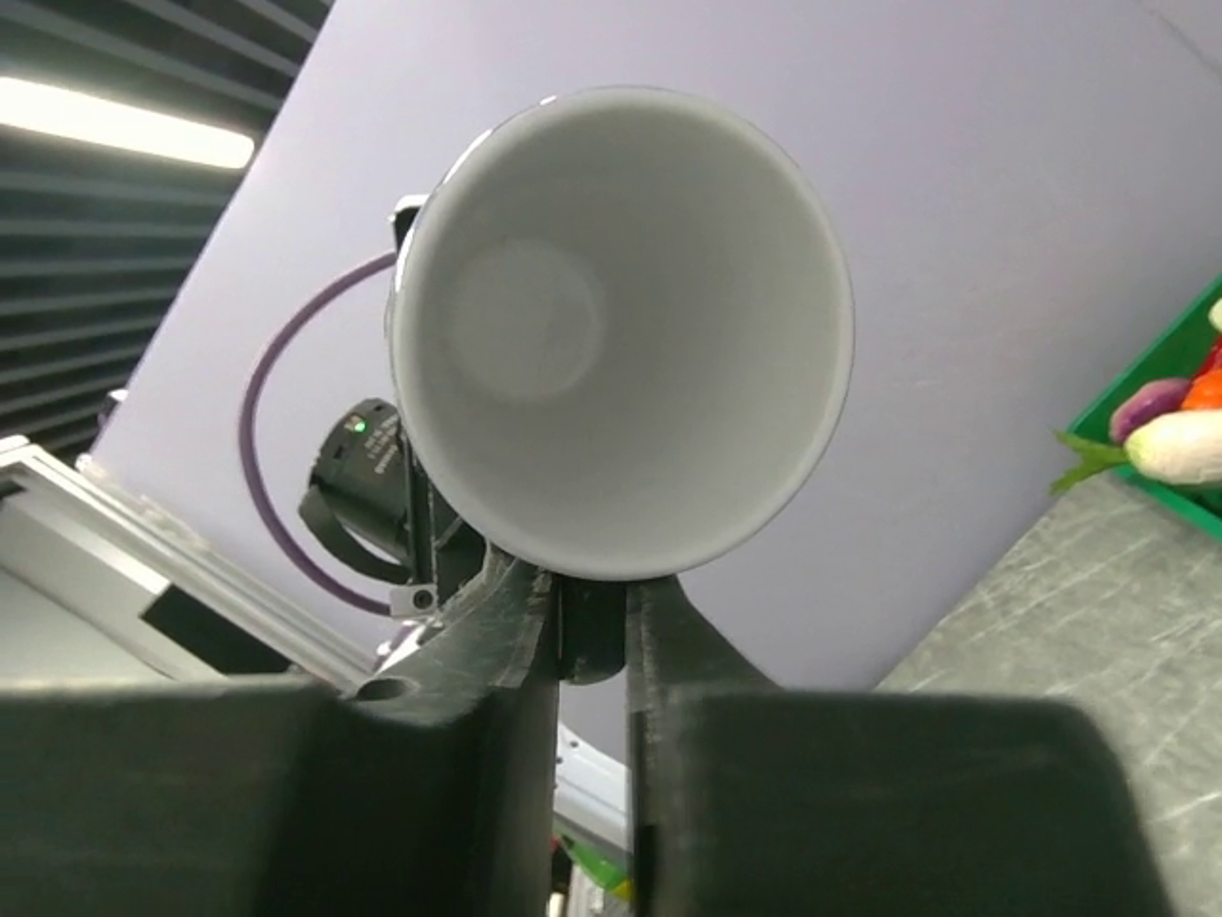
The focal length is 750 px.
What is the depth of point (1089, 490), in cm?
73.1
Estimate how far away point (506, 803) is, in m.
0.073
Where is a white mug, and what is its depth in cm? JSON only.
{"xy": [621, 323], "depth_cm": 16.2}
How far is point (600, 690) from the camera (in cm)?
89.0
